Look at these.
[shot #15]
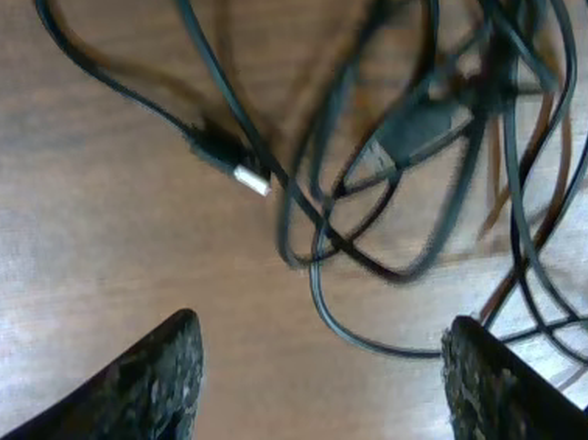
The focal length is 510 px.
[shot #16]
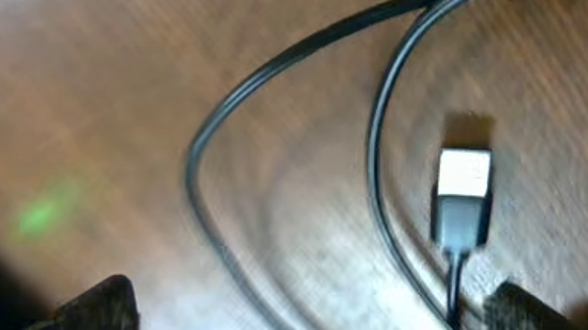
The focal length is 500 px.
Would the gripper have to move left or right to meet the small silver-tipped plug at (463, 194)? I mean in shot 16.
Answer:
Right.
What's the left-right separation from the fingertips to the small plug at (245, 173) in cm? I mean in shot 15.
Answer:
Left by 3.0 centimetres.
